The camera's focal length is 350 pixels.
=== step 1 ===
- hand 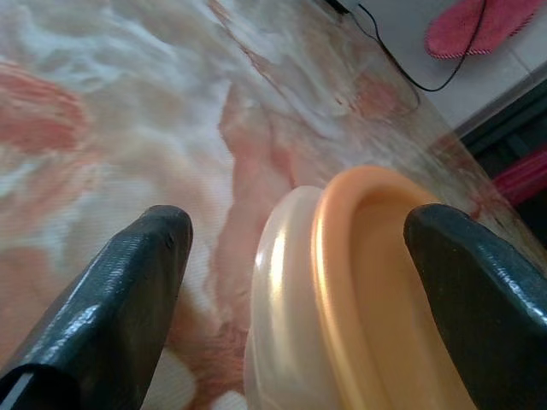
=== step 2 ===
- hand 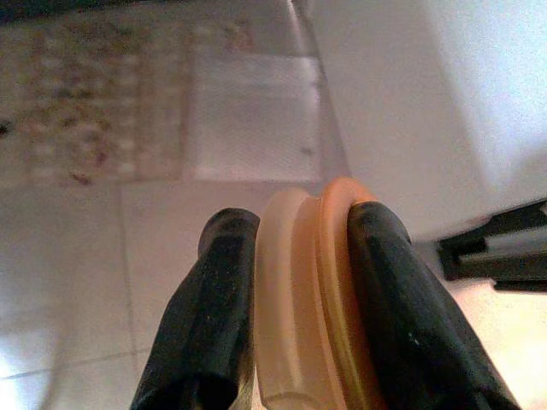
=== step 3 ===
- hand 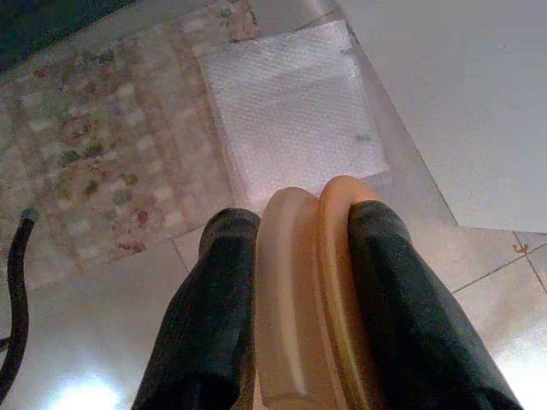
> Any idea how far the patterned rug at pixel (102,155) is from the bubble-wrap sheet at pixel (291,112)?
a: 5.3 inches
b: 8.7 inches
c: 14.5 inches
c
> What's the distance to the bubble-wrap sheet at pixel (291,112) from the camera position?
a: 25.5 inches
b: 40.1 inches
a
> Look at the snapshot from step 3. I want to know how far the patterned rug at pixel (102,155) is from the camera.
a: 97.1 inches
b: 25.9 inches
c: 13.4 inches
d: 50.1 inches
b
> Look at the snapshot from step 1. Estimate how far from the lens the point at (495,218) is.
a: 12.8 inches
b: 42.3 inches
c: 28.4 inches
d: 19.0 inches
d
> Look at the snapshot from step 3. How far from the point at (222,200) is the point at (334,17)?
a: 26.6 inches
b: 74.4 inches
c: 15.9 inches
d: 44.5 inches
c
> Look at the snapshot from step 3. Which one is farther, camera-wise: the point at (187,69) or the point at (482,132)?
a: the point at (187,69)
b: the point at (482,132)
a
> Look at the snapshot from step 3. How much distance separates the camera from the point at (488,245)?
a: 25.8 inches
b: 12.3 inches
a
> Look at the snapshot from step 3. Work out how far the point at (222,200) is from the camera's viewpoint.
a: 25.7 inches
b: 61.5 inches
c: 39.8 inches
a
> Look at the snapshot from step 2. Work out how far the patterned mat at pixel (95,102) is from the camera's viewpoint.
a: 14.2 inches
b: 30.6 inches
b
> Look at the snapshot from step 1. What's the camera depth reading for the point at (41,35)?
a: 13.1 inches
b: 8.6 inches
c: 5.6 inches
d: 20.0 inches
c
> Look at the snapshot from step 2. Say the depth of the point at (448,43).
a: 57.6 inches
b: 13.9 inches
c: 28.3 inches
b
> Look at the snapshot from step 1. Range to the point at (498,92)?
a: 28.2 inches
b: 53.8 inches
a
